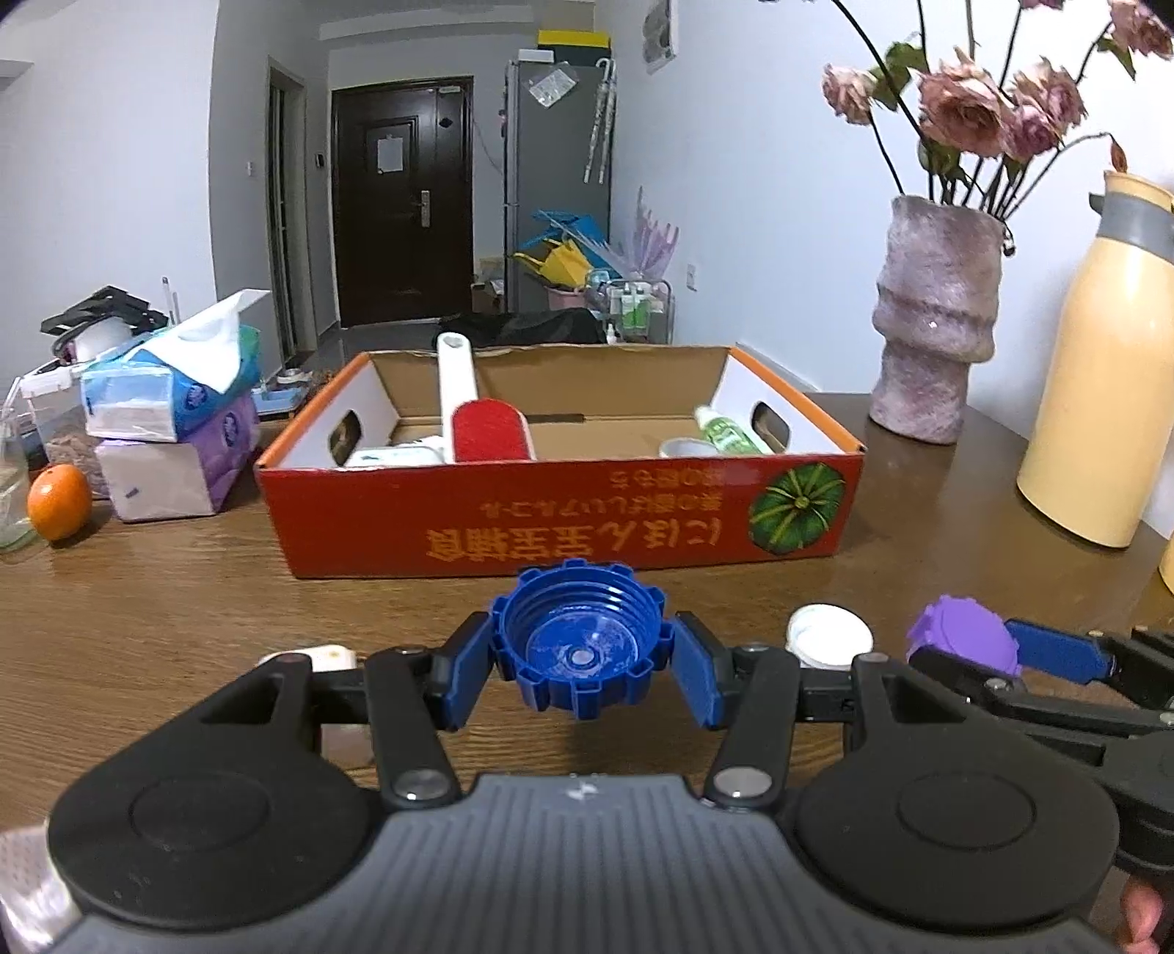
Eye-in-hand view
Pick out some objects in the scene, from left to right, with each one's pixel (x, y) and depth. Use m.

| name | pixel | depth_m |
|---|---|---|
| tissue pack | [164, 385] | 0.281 |
| tissue pack | [194, 476] | 0.316 |
| red and white brush | [475, 429] | 0.342 |
| red cardboard box | [598, 489] | 0.266 |
| white round lid | [684, 447] | 0.392 |
| white plastic bottle | [726, 434] | 0.390 |
| white round lid | [822, 636] | 0.230 |
| pink flower | [849, 91] | 0.378 |
| pink ceramic vase | [936, 311] | 0.413 |
| pink flower | [963, 108] | 0.229 |

